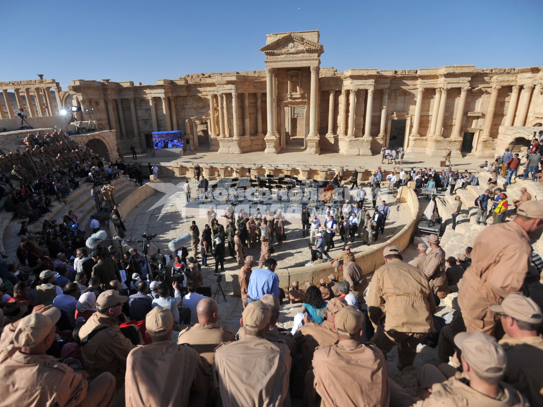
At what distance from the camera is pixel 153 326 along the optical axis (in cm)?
273

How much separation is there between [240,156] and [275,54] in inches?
344

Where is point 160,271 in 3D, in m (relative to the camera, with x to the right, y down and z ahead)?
(-3.02, 1.83, 8.30)

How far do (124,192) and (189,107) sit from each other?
14.8 m

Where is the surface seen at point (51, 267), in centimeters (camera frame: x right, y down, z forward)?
(-566, 166, 781)

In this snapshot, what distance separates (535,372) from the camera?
7.88 ft

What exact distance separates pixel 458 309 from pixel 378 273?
176cm

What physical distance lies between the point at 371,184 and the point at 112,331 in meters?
17.2

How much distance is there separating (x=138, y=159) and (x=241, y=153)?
9.49 meters

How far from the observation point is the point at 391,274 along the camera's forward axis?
12.5 feet

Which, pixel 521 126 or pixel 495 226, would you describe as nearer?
pixel 495 226

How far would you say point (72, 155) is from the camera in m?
19.6

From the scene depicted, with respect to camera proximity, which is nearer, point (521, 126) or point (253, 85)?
point (521, 126)

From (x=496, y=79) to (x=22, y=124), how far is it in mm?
34747

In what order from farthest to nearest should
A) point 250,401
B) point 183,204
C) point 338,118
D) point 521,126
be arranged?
point 338,118 → point 521,126 → point 183,204 → point 250,401

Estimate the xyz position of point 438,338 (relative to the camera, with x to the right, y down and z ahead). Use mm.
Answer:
(2060, 1667, 3846)

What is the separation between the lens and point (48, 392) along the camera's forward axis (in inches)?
91.1

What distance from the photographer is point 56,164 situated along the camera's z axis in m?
17.9

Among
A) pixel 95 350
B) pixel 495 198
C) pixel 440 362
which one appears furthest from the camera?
pixel 495 198

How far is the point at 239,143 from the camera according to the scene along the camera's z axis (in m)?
28.2

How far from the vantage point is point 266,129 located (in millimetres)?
30137

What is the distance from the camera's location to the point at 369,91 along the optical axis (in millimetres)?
25081

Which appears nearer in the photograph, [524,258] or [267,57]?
[524,258]
